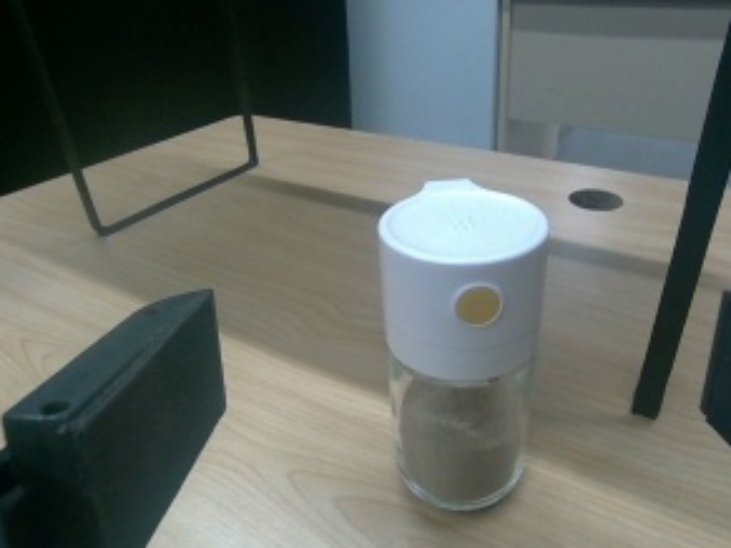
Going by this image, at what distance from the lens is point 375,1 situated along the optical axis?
1989 millimetres

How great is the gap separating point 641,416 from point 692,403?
38 mm

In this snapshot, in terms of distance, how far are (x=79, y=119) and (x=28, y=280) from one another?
31.81 inches

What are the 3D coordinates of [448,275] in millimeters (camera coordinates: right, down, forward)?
(33, 1, 214)

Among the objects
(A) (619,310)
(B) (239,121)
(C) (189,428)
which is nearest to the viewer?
(C) (189,428)

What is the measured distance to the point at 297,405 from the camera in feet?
1.223

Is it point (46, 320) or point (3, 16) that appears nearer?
point (46, 320)

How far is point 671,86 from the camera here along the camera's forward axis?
1.548 meters

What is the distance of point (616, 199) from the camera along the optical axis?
2.021 ft

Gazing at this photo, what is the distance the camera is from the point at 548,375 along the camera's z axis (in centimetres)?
37.6

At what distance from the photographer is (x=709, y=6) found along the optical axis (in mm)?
1405

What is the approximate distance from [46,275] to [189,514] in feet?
1.144

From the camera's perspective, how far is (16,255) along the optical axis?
590 mm

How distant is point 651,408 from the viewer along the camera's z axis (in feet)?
1.081

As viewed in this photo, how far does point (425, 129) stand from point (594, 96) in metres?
0.645

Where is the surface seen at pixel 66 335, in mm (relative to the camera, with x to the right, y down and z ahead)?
(-239, 50, 460)

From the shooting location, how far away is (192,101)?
1.437 metres

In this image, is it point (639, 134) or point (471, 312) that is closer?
point (471, 312)

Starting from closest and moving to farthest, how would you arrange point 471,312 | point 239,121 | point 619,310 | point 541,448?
point 471,312, point 541,448, point 619,310, point 239,121

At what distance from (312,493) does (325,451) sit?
0.031 metres

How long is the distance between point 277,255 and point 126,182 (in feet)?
1.058

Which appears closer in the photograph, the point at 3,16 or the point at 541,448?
the point at 541,448

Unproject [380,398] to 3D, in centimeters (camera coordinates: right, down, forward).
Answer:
(1.1, 8.5, 37.4)
